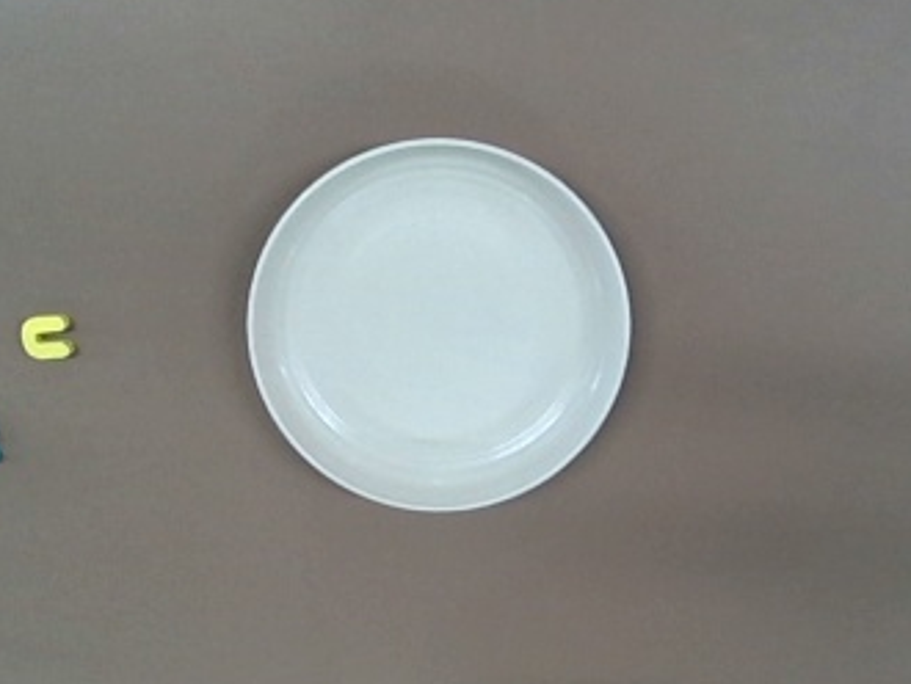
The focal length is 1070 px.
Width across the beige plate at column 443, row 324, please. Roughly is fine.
approx. 20 centimeters
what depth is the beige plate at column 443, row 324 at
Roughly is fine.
approx. 58 centimeters
